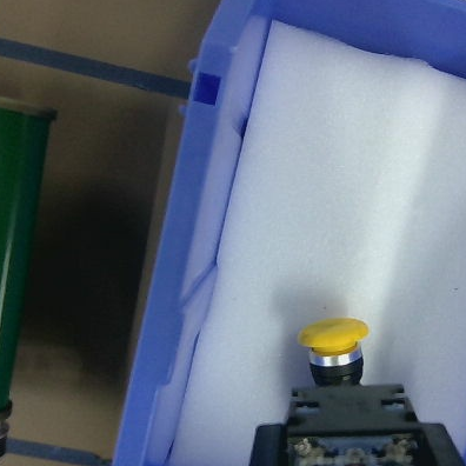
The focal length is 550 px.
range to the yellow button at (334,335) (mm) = 287
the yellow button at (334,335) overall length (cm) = 3.7
